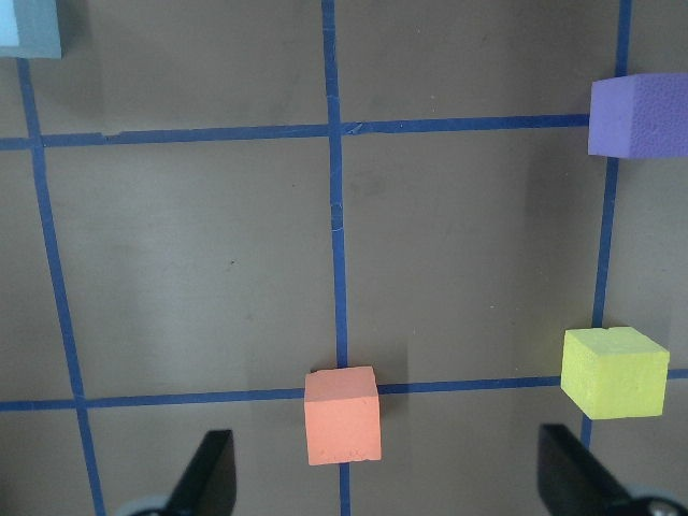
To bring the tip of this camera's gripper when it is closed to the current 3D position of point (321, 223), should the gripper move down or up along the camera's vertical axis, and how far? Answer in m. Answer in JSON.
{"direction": "up", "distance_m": 0.088}

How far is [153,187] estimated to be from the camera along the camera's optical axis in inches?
16.52

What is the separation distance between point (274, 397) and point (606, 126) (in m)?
0.366

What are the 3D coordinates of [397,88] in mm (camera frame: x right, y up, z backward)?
(41, 138, -407)

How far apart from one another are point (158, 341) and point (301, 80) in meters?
0.261

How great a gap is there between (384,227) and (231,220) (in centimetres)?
13.1

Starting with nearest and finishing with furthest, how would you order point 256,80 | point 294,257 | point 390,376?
point 256,80 → point 294,257 → point 390,376

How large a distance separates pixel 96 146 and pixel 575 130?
0.398m

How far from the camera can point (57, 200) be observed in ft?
1.376

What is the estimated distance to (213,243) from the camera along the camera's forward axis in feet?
1.419

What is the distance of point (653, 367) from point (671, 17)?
28.2cm

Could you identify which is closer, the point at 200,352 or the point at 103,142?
the point at 103,142

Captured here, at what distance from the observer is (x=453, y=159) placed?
16.60 inches

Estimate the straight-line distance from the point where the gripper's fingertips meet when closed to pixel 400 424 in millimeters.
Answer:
337

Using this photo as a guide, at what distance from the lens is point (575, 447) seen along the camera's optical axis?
0.419 ft

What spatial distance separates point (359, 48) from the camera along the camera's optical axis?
39.9cm

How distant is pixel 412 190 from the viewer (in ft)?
1.401

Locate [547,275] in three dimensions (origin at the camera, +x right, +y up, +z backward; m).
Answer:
(0.181, -0.016, -0.449)

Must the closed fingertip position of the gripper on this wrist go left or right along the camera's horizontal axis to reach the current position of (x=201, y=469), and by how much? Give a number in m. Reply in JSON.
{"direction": "left", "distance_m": 0.047}

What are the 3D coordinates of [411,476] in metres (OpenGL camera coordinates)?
(0.064, -0.216, -0.493)

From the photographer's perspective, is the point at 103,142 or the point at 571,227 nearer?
the point at 103,142

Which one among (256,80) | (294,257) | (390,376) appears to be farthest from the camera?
(390,376)

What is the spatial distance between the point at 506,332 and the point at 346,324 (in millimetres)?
148

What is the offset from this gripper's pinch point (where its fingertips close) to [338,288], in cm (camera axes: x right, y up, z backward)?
(-1.9, 3.0, -28.6)

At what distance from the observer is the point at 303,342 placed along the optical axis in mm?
457

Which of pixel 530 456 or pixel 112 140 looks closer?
pixel 112 140

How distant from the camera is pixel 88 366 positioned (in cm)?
45.5
